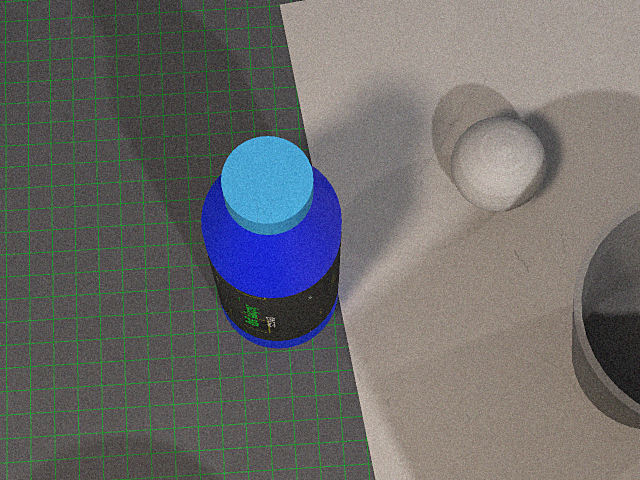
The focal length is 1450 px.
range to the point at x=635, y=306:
60.8 centimetres
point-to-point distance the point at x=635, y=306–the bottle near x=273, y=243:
19.1 centimetres
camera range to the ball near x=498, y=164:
58.9 centimetres
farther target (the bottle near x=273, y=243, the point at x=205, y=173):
the point at x=205, y=173
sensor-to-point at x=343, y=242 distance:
62.0 centimetres
